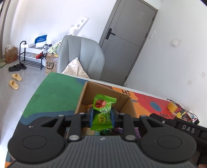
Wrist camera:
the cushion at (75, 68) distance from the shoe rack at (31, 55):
1.60 meters
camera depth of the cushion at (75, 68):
0.78 meters
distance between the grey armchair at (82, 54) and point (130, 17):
1.39 meters
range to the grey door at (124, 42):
1.72 meters
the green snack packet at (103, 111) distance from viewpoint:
0.14 meters
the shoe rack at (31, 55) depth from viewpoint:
1.56 meters
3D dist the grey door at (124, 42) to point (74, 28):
0.97 meters
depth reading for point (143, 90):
1.51 meters
